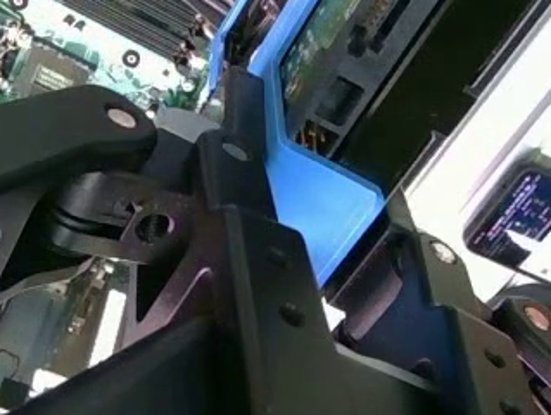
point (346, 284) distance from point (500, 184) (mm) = 393
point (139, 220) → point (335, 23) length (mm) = 57
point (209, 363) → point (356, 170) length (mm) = 67
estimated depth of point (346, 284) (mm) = 134
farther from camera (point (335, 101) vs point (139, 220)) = point (335, 101)
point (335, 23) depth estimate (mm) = 134
